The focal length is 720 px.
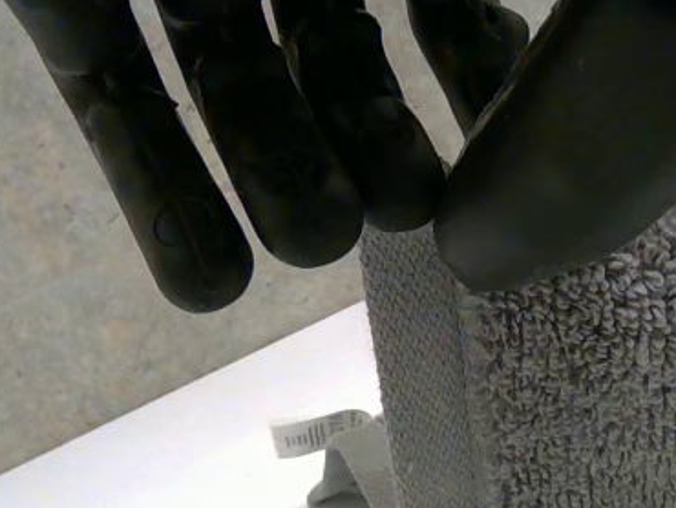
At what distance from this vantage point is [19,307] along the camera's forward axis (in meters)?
0.578

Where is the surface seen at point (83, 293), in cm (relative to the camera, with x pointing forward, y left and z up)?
(59.4, 20.1, -3.2)

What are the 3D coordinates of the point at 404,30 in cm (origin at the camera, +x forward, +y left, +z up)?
(65.7, -6.2, 20.2)

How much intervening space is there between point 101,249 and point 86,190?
0.154 ft

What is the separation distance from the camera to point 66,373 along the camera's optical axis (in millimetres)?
596

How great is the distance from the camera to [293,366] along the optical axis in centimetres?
57.6

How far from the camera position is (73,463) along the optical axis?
54.6 centimetres

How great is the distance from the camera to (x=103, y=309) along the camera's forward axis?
60.1cm

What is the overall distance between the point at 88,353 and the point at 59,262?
3.04 inches

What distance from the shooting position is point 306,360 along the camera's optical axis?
580 mm

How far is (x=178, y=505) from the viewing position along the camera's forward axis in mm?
422

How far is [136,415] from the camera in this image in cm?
59.7

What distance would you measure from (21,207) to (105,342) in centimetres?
12.3

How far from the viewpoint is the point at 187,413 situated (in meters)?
0.559

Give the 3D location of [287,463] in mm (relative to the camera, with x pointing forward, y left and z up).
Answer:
(424, 29, -124)

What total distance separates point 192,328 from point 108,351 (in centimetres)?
6.9

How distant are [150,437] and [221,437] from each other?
0.073 meters
